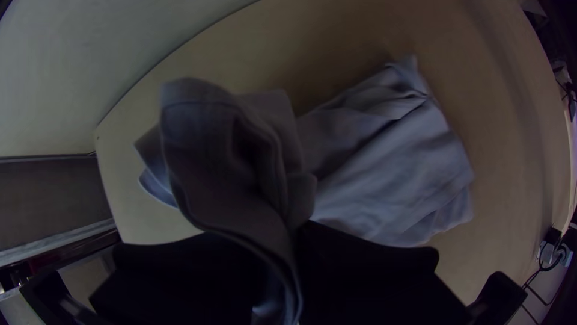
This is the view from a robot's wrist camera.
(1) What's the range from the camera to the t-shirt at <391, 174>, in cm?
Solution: 20 cm
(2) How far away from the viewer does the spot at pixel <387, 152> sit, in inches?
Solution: 8 in
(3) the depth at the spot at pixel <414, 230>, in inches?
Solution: 8 in
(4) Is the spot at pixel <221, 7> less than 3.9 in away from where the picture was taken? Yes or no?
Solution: No
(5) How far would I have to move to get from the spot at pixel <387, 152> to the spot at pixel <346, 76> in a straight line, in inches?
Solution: 4 in
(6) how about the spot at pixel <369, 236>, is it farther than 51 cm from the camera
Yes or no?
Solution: No
